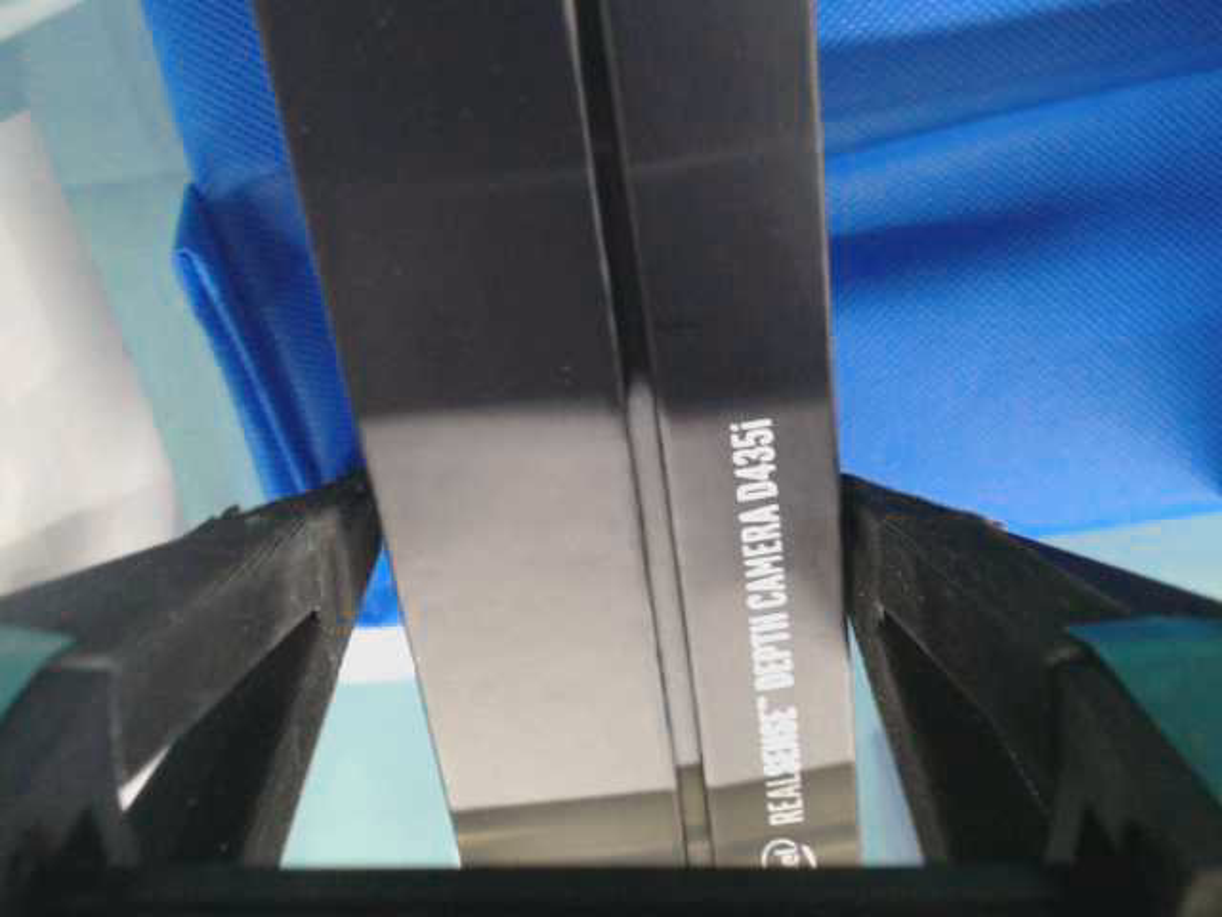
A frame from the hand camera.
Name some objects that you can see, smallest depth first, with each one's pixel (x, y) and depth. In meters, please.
- white plastic bag: [86, 478], 0.160 m
- blue fabric bag: [1026, 195], 0.221 m

